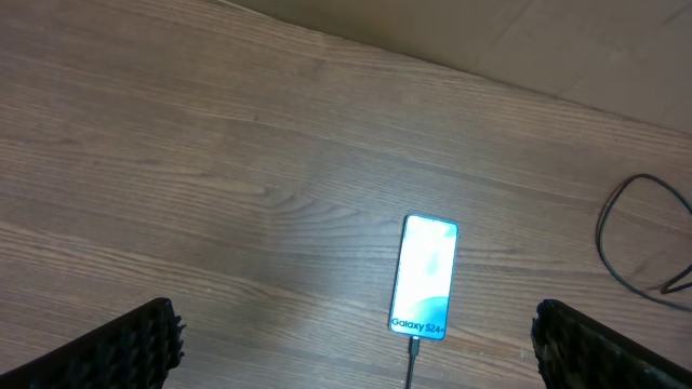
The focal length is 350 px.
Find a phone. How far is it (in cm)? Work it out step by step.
Position in the image: (430, 233)
Edges: (416, 335), (434, 218)
Size in pixels = √((434 - 416)² + (335 - 218)²) = 118 px
Physical size ≈ 15.8 cm
Distance from the camera = focal length · physical size / size in pixels = 350 · 15.8 / 118 = 46.9 cm
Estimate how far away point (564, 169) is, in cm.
54.0
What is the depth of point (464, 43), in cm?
49.9
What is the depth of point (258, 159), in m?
0.484
